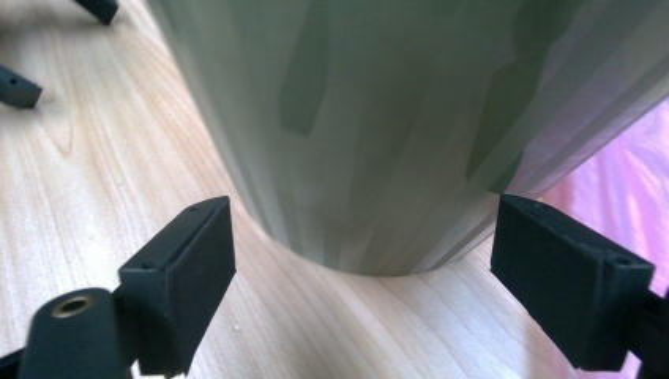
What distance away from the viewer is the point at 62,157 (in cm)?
18.4

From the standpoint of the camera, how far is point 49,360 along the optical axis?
0.156ft

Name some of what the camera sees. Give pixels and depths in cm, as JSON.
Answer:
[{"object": "pink bag", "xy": [624, 158], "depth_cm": 21.4}]

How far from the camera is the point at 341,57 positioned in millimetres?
71

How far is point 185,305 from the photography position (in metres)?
0.068

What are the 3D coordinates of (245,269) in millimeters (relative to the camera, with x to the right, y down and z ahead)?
(-40, 36, 156)

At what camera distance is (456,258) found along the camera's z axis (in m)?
0.163

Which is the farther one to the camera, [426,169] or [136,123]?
[136,123]

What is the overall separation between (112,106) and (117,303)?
0.187m

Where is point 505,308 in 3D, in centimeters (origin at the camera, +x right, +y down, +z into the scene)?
(7.8, 5.4, 15.5)

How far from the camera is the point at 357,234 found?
128mm

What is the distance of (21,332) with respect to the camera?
0.133 m

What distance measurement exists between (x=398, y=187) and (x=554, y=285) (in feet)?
0.149

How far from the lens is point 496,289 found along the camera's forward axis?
16.0cm

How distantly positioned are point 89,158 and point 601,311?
222 mm

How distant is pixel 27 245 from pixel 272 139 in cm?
14.0

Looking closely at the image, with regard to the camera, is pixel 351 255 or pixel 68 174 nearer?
pixel 351 255

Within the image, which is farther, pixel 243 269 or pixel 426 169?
pixel 243 269
